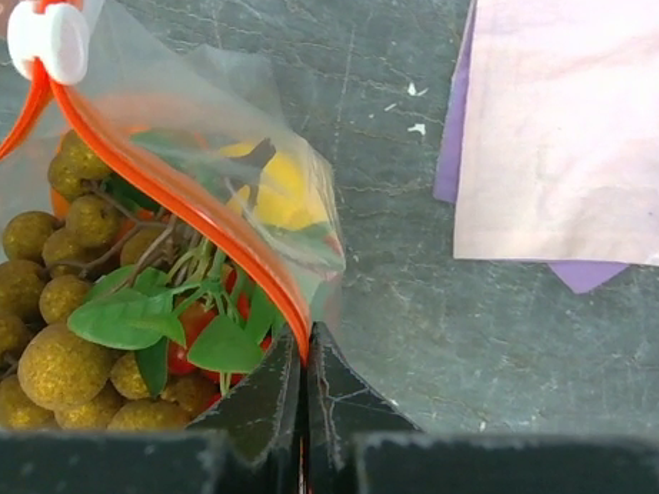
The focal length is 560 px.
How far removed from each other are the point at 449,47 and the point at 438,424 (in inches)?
9.54

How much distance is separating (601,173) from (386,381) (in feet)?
0.61

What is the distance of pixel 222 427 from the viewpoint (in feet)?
0.26

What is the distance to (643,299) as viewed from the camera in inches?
14.05

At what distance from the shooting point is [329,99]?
0.36 meters

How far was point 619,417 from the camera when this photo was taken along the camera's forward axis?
360 mm

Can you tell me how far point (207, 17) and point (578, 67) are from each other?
0.762 feet

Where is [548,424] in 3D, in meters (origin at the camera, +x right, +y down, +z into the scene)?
(0.142, 0.116, 0.362)

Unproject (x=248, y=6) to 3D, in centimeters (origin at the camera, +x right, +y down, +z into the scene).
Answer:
(-5.3, -15.4, 36.1)

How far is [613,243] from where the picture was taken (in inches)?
13.47

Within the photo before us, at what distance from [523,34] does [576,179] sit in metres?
0.09

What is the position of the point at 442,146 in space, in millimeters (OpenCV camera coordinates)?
(71, -63, 357)

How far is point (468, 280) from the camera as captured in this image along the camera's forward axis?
1.183ft

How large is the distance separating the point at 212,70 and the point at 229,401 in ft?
1.02

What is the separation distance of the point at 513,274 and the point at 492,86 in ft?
0.39

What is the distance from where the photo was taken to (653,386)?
0.36 m

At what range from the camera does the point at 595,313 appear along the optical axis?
35.8 centimetres

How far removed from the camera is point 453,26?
0.35 meters

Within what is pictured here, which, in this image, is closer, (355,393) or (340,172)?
(355,393)

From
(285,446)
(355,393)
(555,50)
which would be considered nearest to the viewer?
(285,446)

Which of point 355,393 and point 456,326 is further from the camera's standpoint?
point 456,326

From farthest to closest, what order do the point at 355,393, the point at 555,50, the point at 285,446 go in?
the point at 555,50 > the point at 355,393 > the point at 285,446
